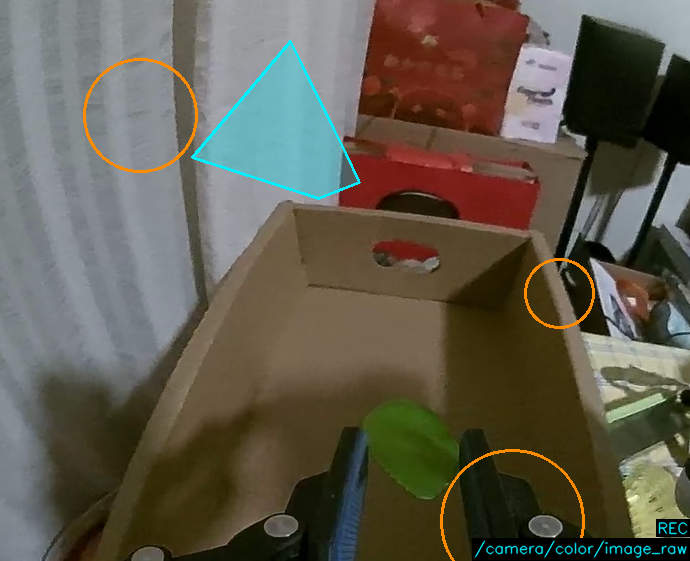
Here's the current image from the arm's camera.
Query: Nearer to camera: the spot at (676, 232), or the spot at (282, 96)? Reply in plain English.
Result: Between the spot at (282, 96) and the spot at (676, 232), the nearer to the camera turns out to be the spot at (282, 96).
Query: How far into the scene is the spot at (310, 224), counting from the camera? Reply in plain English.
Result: In this image, the depth of the spot at (310, 224) is roughly 390 millimetres.
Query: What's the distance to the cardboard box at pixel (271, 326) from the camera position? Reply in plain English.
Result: In this image, the depth of the cardboard box at pixel (271, 326) is roughly 351 millimetres.
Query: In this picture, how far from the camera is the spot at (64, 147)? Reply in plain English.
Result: The spot at (64, 147) appears at a camera distance of 238 millimetres.
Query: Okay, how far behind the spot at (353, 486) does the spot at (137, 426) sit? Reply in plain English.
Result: The depth of the spot at (137, 426) exceeds that of the spot at (353, 486) by 305 millimetres.
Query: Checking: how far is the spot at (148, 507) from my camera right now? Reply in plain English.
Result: As far as I can tell, the spot at (148, 507) is 170 millimetres from the camera.
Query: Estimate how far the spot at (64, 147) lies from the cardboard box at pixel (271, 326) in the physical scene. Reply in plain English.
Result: The distance separating the cardboard box at pixel (271, 326) and the spot at (64, 147) is roughly 211 millimetres.
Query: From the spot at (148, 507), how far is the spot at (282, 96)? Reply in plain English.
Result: The spot at (148, 507) and the spot at (282, 96) are 345 millimetres apart.
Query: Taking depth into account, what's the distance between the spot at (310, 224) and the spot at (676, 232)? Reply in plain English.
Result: In the real scene, the spot at (310, 224) and the spot at (676, 232) are separated by 1040 millimetres, point to point.
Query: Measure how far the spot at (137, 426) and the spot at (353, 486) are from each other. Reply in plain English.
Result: The actual distance between the spot at (137, 426) and the spot at (353, 486) is close to 384 millimetres.
